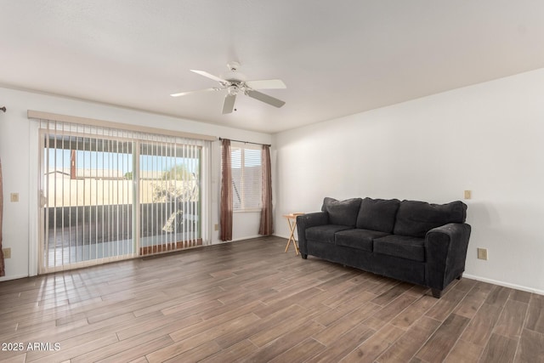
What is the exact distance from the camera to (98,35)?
7.02ft

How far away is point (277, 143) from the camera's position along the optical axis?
609cm

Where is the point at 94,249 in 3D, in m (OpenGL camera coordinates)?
(-2.65, -1.02, -3.82)

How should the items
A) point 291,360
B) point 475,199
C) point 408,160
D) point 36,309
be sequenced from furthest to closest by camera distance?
point 408,160 > point 475,199 > point 36,309 > point 291,360

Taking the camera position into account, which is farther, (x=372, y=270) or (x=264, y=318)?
(x=372, y=270)

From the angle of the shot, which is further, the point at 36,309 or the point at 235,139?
the point at 235,139

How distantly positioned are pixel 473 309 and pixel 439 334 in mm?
721

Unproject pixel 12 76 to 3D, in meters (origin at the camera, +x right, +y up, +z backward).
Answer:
(-2.98, 1.20, -2.94)

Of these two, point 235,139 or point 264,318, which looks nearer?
point 264,318

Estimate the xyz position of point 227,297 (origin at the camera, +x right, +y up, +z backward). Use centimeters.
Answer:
(-47, -123, -270)

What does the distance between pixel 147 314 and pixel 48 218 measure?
2.31 m

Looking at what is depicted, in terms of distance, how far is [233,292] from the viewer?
9.33 ft

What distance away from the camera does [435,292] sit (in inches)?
105

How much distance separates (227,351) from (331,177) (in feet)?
12.0

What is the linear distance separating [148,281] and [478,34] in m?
4.24

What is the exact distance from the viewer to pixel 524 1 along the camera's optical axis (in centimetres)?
179

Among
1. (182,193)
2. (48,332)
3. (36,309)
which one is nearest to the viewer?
(48,332)

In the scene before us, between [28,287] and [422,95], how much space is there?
18.4ft

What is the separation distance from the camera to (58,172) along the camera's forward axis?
140 inches

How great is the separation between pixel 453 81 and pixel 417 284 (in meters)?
2.47

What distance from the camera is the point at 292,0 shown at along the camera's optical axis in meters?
1.77

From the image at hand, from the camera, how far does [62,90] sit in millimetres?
3361

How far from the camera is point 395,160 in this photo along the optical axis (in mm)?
4008
